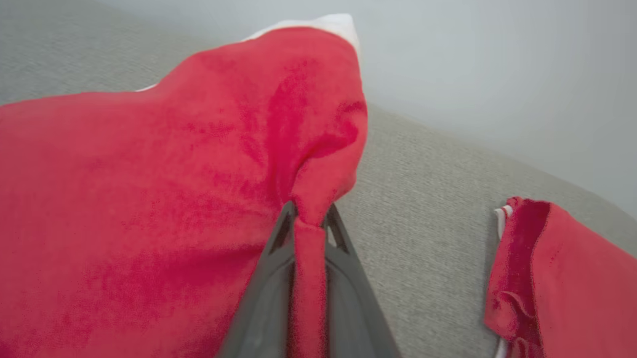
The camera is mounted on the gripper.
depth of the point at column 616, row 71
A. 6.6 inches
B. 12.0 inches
B. 12.0 inches
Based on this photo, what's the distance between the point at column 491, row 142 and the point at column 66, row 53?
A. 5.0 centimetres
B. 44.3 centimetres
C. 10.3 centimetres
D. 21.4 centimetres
B. 44.3 centimetres
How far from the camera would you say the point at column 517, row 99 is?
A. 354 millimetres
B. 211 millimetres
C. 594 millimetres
A. 354 millimetres
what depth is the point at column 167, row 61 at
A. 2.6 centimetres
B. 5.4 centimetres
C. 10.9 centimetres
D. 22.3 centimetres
D. 22.3 centimetres
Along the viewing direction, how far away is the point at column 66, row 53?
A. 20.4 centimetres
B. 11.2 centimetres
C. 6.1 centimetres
A. 20.4 centimetres
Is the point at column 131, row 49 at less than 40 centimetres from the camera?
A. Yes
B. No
A. Yes
